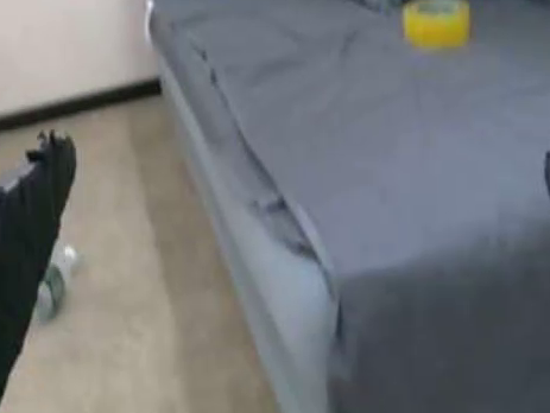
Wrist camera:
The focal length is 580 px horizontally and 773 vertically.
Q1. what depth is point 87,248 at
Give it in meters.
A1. Around 1.277 m.

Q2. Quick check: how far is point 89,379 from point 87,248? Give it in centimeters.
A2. Looks like 35.6 cm.

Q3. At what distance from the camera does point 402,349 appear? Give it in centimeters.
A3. Estimated at 56.0 cm.

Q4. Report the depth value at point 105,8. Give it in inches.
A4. Around 72.7 in.

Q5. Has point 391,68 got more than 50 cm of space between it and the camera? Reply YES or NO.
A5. YES

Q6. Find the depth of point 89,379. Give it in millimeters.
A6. 971 mm, roughly.

